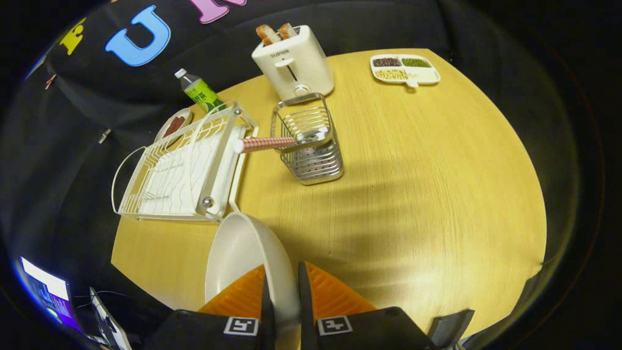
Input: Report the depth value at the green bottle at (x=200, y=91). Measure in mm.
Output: 417 mm
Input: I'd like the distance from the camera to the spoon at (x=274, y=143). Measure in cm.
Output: 21.6 cm
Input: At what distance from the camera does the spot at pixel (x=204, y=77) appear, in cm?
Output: 60.8 cm
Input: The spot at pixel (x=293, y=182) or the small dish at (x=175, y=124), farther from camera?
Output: the small dish at (x=175, y=124)
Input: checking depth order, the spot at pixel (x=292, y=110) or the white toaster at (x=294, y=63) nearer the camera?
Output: the white toaster at (x=294, y=63)
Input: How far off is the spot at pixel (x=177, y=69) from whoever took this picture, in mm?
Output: 535 mm
